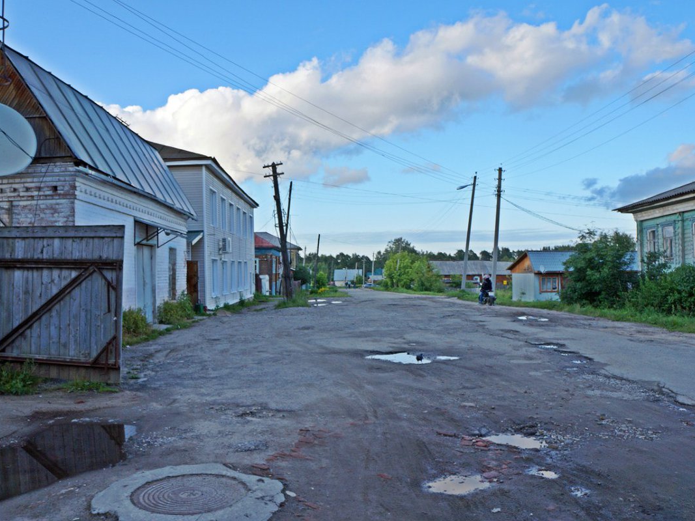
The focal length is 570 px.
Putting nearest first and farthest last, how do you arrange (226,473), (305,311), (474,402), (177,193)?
(226,473) < (474,402) < (177,193) < (305,311)

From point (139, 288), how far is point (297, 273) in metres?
40.3

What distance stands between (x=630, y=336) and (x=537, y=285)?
1058 inches

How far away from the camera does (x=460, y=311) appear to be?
25128mm

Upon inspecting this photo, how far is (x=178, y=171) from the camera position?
25558mm

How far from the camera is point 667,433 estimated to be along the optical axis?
5.77 meters

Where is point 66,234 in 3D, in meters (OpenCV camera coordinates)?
(-4.06, -0.38, 8.27)

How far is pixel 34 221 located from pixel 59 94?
352 centimetres

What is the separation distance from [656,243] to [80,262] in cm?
2761

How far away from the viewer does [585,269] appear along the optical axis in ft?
86.7

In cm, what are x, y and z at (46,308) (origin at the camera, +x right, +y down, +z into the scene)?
(-429, 68, 816)

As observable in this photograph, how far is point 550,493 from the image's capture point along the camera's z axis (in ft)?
13.6

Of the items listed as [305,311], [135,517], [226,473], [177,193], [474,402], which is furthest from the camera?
[305,311]

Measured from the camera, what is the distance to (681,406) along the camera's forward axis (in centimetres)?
701

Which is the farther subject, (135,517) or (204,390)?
(204,390)

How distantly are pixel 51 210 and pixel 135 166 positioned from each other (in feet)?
15.7

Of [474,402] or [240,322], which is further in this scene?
[240,322]

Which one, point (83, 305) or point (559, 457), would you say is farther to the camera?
point (83, 305)

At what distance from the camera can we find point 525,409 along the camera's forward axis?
22.3 ft

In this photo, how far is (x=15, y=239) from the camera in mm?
8492

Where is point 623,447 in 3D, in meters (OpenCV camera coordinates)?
(2.59, 1.75, 5.30)

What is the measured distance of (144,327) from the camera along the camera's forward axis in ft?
48.2

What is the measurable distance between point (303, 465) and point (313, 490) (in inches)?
20.7
